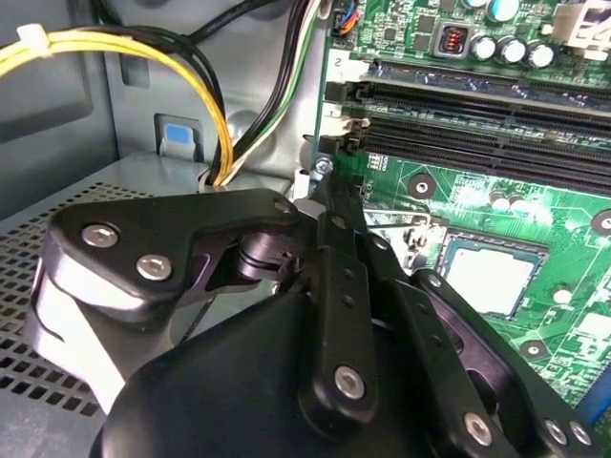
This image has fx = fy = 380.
What's the z-distance of the spot at 232,274 from the camera?
11.3 cm
Say whether the spot at 264,101 is located less than 41 cm from the camera that shot this. Answer yes or no.
yes
What's the distance from my viewpoint to the spot at 362,255?
12.0 cm
